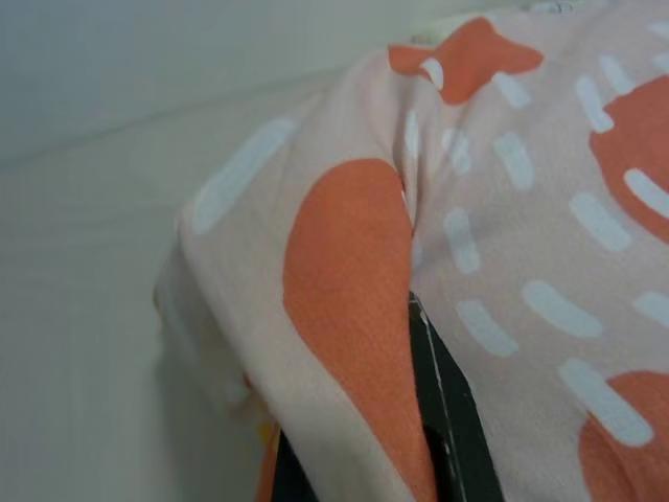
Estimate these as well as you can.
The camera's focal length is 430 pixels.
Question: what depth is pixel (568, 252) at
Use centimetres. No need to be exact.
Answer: 10 centimetres

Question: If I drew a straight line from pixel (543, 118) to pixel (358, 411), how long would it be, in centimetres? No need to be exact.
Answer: 10 centimetres

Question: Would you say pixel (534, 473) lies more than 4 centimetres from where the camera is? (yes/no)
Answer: yes

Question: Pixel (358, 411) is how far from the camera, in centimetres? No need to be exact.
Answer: 7 centimetres

